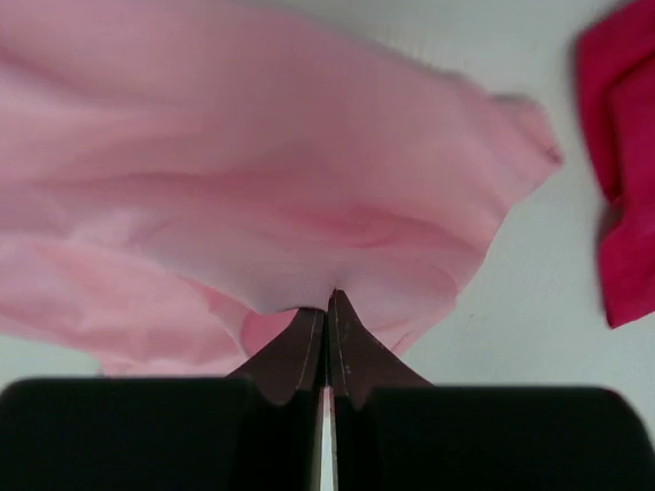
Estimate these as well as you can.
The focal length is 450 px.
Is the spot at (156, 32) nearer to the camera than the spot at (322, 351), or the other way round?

the spot at (322, 351)

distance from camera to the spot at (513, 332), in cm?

32.2 cm

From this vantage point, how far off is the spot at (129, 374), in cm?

32.4 cm

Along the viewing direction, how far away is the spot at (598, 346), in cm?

32.7 cm

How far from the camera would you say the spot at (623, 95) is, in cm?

21.8 cm

